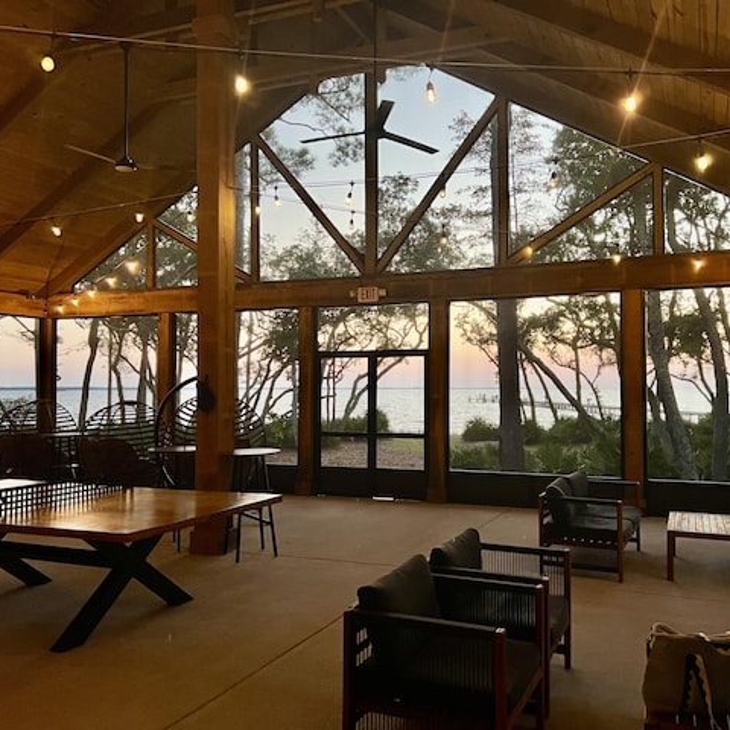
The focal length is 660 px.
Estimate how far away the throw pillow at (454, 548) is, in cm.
342.2
